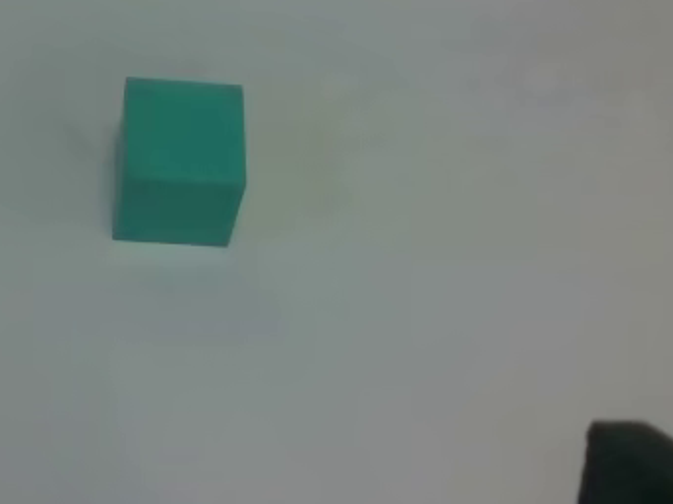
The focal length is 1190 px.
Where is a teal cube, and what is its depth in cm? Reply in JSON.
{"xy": [183, 134], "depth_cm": 37.8}
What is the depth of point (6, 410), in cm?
36.1
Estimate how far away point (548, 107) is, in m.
0.457
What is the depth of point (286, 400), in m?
0.373
